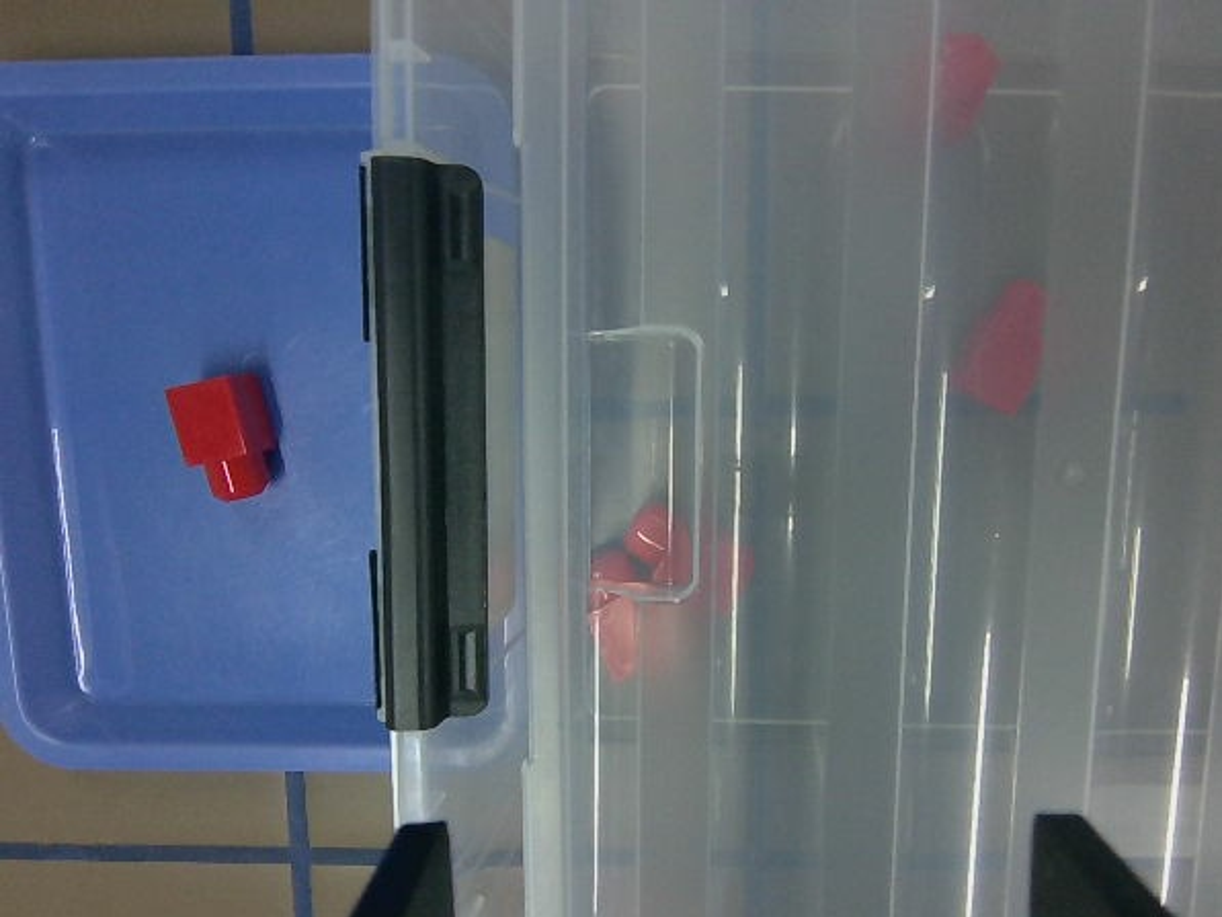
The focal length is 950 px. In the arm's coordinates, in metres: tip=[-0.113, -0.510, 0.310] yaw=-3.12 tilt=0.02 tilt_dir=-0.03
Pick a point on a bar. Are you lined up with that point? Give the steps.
Bar: at (427, 431)
Going straight down, the gripper lands at: (703, 544)
Offset right in the picture ≈ -0.087 m
Offset up in the picture ≈ 0.064 m
Picture right, in the arm's axes = (cos(yaw), sin(yaw)) = (cos(-3.12), sin(-3.12)) = (-1.000, -0.022)
Picture up, in the arm's axes = (-sin(yaw), cos(yaw)) = (0.022, -1.000)
Move = offset right × picture right + offset up × picture up = -0.087 × (-1.000, -0.022) + 0.064 × (0.022, -1.000) = (0.088, -0.062) m
Target = tip + move = (-0.113, -0.510) + (0.088, -0.062) = (-0.025, -0.572) m
Length of the move = √(0.088² + (-0.062)²) = 0.108 m
Lined up (within 0.02 m)? 0.108 ≥ 0.02, so no
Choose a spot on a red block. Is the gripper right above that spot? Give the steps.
Red block: at (218, 435)
Going straight down, the gripper lands at: (703, 544)
Offset right in the picture ≈ -0.221 m
Offset up in the picture ≈ 0.058 m
Picture right, in the arm's axes = (cos(yaw), sin(yaw)) = (cos(-3.12), sin(-3.12)) = (-1.000, -0.022)
Picture up, in the arm's axes = (-sin(yaw), cos(yaw)) = (0.022, -1.000)
Move = offset right × picture right + offset up × picture up = -0.221 × (-1.000, -0.022) + 0.058 × (0.022, -1.000) = (0.222, -0.053) m
Target = tip + move = (-0.113, -0.510) + (0.222, -0.053) = (0.109, -0.563) m
Length of the move = √(0.222² + (-0.053)²) = 0.228 m
Lined up (within 0.02 m)? 0.228 ≥ 0.02, so no
